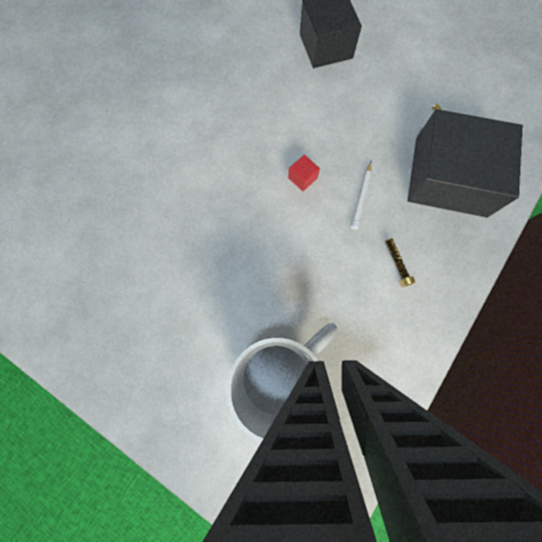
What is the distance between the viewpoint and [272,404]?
341 millimetres

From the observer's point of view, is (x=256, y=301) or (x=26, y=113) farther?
(x=26, y=113)

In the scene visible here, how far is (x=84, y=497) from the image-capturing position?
1.098m

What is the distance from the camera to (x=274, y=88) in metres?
0.441

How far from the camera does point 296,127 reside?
16.77 inches

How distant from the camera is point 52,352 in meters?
0.359

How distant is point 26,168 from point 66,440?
1.091 metres

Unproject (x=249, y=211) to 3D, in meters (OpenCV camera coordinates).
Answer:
(-0.026, -0.071, 0.398)

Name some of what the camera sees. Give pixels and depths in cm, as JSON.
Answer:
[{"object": "cube", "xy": [303, 172], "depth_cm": 38.1}, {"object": "pencil", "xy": [361, 197], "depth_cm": 39.2}, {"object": "box", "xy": [466, 164], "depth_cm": 35.1}, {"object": "mug", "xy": [269, 378], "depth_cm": 34.7}, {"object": "bolt", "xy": [400, 263], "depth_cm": 37.0}]

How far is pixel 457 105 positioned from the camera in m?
0.432

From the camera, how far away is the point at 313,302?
1.216 ft

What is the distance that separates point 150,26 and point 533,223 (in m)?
1.276

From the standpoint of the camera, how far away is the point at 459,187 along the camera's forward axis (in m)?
0.348

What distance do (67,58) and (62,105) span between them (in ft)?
0.252

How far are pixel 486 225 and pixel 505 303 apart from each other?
77.0cm

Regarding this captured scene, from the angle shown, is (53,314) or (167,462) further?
(53,314)

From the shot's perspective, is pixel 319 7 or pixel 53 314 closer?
pixel 53 314

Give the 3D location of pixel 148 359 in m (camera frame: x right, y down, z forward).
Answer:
(-0.132, 0.095, 0.357)
